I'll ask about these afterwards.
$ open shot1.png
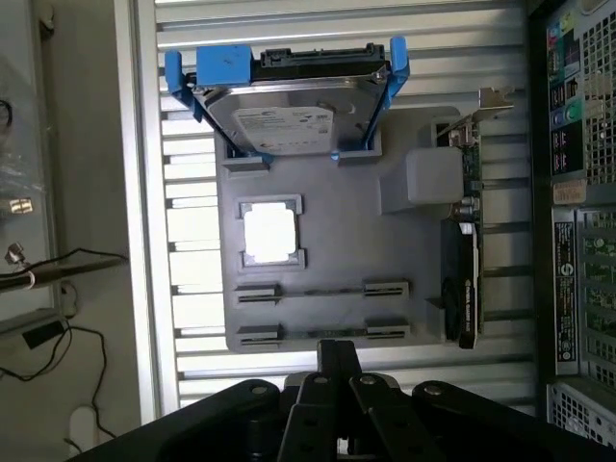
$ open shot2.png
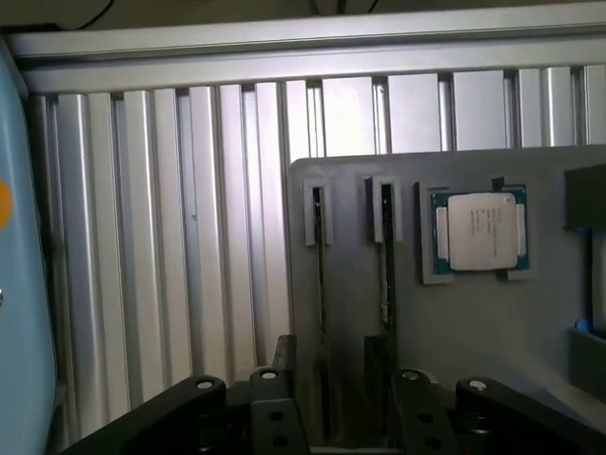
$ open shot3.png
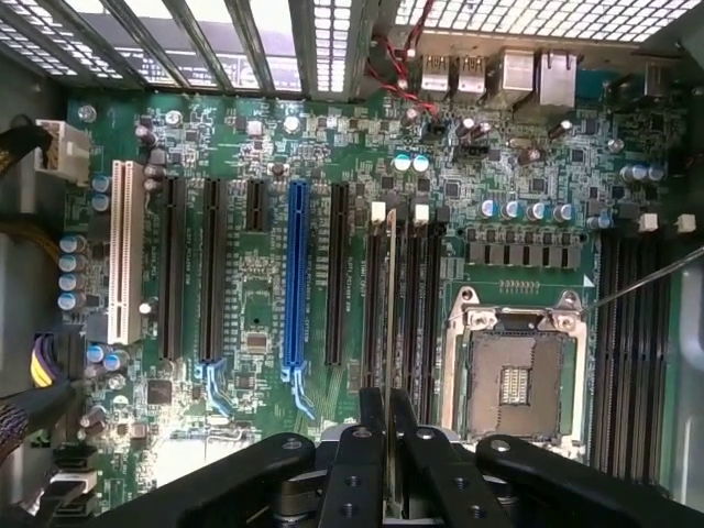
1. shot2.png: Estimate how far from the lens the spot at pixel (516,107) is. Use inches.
Around 8.9 inches.
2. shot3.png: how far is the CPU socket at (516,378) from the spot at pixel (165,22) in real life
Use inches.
Around 8.8 inches.
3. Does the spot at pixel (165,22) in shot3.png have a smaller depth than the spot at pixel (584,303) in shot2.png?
Yes.
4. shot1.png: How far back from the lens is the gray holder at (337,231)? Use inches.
Around 13.1 inches.
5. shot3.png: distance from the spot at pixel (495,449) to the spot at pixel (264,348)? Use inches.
Around 5.6 inches.
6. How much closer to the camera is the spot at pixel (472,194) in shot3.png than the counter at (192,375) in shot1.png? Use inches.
4.9 inches.
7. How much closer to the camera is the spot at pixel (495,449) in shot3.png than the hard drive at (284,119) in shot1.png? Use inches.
5.3 inches.
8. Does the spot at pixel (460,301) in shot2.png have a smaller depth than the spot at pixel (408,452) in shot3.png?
No.
